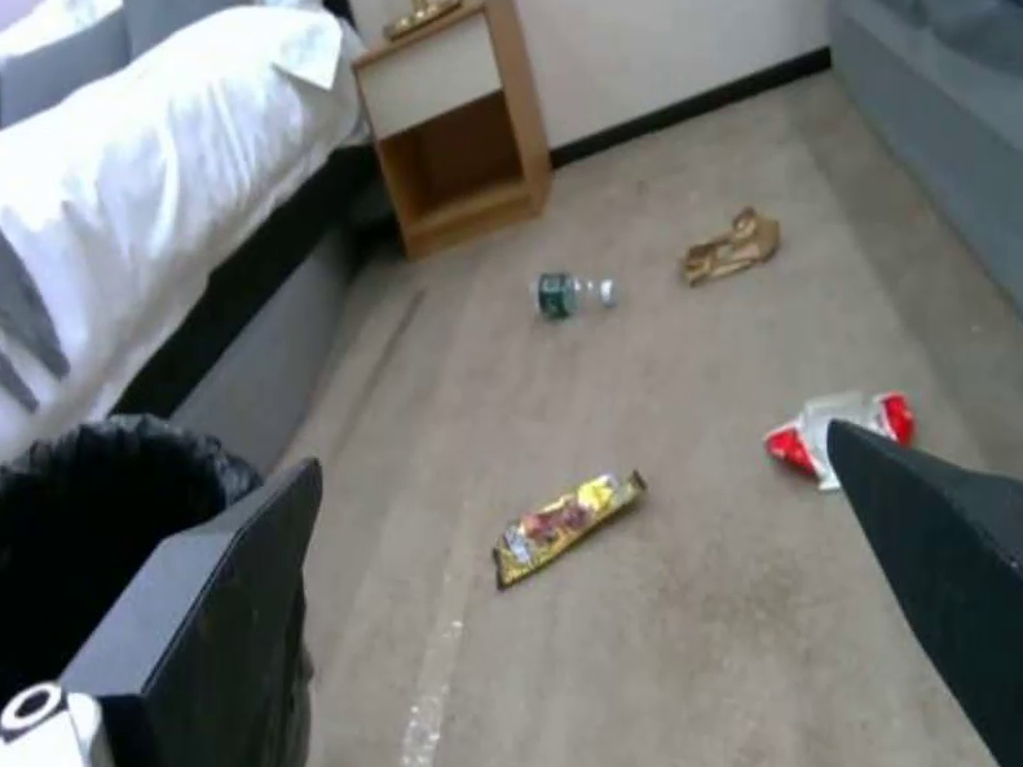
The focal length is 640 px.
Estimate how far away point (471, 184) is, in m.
1.950
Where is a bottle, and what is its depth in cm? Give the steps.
Position in the image: (563, 294)
Edges: (534, 296), (614, 296)
Size in the image = 614 - 534 = 80 px
Real size ≈ 15.7 cm
Distance from the camera = focal length · real size / size in the image = 640 · 15.7 / 80 = 125.6 cm
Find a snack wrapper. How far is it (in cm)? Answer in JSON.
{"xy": [799, 442], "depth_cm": 75.8}
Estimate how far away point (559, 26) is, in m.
1.862
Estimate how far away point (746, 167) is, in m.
1.487
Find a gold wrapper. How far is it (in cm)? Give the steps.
Position in the image: (541, 537)
Edges: (496, 564), (641, 477)
Size in the image = √((641 - 496)² + (564 - 477)²) = 169 px
Real size ≈ 20.4 cm
Distance from the camera = focal length · real size / size in the image = 640 · 20.4 / 169 = 77.3 cm
